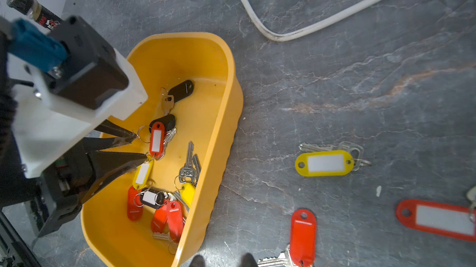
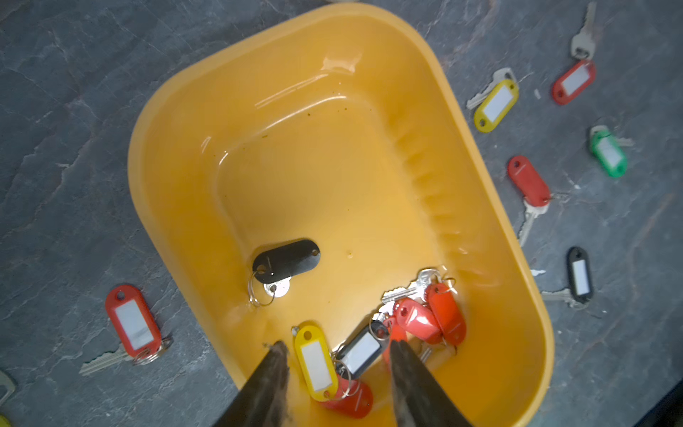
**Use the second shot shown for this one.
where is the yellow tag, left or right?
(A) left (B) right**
(B)

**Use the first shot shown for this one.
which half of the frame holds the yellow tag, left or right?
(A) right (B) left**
(A)

